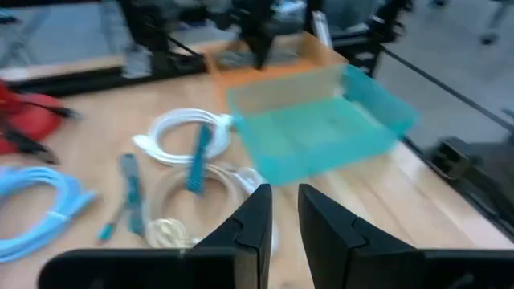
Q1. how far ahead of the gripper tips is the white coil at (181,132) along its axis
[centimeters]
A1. Approximately 34.1 cm

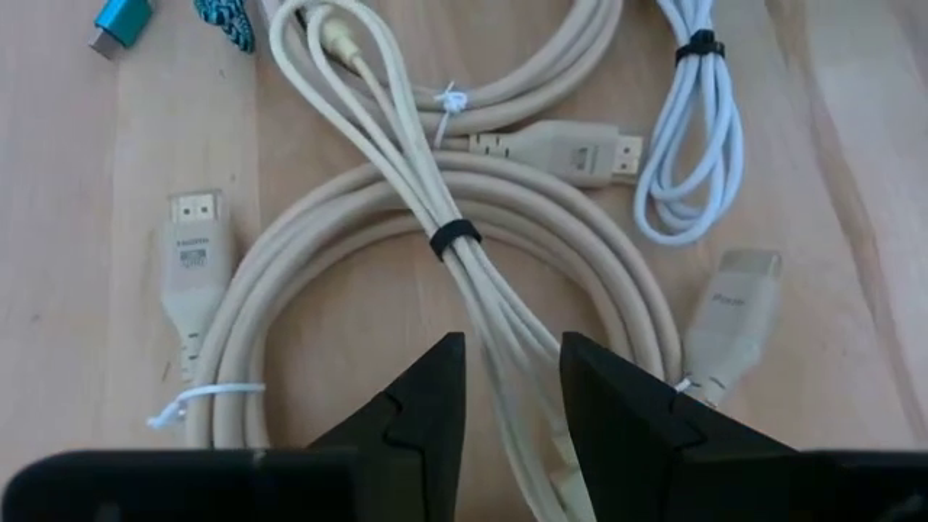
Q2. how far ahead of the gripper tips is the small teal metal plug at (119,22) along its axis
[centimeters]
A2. Approximately 7.7 cm

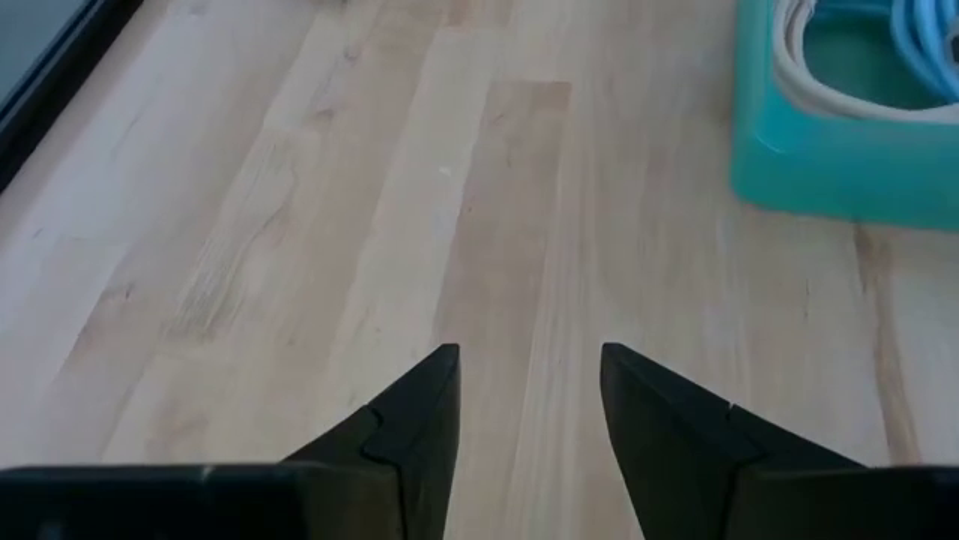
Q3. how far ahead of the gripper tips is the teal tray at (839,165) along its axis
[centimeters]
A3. Approximately 10.7 cm

